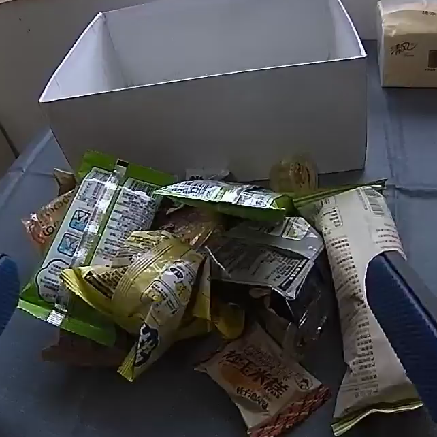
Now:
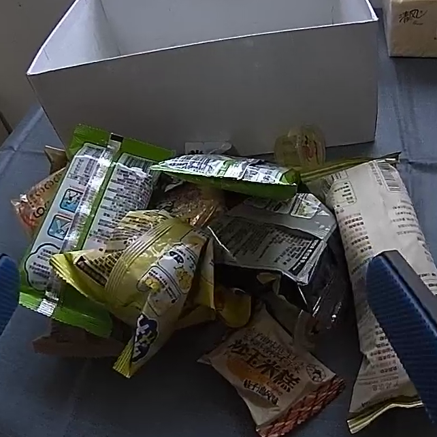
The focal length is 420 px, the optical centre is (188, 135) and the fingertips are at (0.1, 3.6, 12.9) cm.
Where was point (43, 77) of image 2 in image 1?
[54, 105]
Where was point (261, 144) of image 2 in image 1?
[257, 171]
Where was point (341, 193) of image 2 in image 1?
[329, 217]
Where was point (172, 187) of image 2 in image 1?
[173, 210]
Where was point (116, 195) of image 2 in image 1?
[122, 216]
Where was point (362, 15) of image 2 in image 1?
[353, 51]
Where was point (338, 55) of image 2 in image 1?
[331, 89]
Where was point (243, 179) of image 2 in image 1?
[238, 203]
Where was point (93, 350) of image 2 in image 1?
[98, 359]
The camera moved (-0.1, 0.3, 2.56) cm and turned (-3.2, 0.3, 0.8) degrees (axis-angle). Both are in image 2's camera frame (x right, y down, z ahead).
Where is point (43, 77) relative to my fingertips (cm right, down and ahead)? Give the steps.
In image 1: (54, 105)
Lens distortion: small
Without the rotation = (54, 105) rotated by (3.2, -0.3, -0.8) degrees = (50, 83)
Parallax in x = 50 - 43 = 7 px, too small to triangulate
Depth by eye ≈ 33.2 cm
Right of the camera ≈ -12.1 cm
Down from the camera ≈ -4.8 cm
From the fingertips = (right, down, depth) - fingertips = (-12.1, -4.8, 33.2) - (0.1, 3.6, 12.9) = (-12.2, -8.4, 20.3) cm
Would closing now pinch that exact spot? no
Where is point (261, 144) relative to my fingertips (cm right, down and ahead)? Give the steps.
In image 1: (257, 171)
Lens distortion: small
Without the rotation = (257, 171) rotated by (3.2, -0.3, -0.8) degrees = (255, 146)
Parallax in x = 255 - 261 = -6 px, too small to triangulate
Depth by eye ≈ 35.9 cm
Right of the camera = (x - centre x) · depth / focal length = (261 - 188) · 35.9 / 420 = 6.2 cm
Down from the camera = (y - centre y) · depth / focal length = (144 - 135) · 35.9 / 420 = 0.8 cm
From the fingertips = (right, down, depth) - fingertips = (6.2, 0.8, 35.9) - (0.1, 3.6, 12.9) = (6.1, -2.8, 23.0) cm
Would closing now pinch that exact spot? no
